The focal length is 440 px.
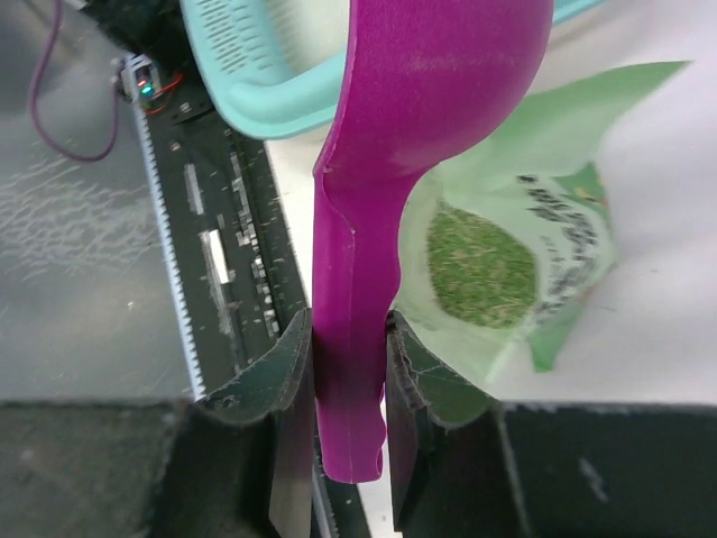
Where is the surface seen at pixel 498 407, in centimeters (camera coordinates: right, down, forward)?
(1.3, 1.2, 3.9)

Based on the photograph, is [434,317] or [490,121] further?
[434,317]

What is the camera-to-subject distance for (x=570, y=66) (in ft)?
1.57

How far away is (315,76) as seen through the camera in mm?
415

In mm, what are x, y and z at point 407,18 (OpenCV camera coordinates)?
(8, -40, 70)

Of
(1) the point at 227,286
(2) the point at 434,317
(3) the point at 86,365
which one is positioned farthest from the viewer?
(3) the point at 86,365

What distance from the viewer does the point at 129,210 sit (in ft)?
1.94

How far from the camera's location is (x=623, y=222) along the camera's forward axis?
449 mm

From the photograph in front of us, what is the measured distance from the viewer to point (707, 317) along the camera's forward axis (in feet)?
1.39

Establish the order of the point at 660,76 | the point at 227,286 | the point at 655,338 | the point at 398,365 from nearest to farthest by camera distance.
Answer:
the point at 398,365 → the point at 660,76 → the point at 655,338 → the point at 227,286

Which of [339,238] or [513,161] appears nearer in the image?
[339,238]

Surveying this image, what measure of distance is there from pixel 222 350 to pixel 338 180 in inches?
19.08

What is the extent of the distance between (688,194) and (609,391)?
0.701 ft

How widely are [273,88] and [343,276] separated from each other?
1.227 ft

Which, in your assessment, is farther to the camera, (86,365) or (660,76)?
(86,365)

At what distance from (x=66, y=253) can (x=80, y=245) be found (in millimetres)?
24

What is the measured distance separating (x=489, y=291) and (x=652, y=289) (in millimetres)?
194

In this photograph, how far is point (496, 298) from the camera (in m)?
0.37

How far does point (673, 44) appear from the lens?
456 millimetres

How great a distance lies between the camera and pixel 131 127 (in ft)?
1.98

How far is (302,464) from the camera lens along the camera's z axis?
91mm

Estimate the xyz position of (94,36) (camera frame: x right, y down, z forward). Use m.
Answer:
(-0.388, -0.341, 0.638)

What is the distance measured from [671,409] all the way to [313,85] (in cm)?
43.2
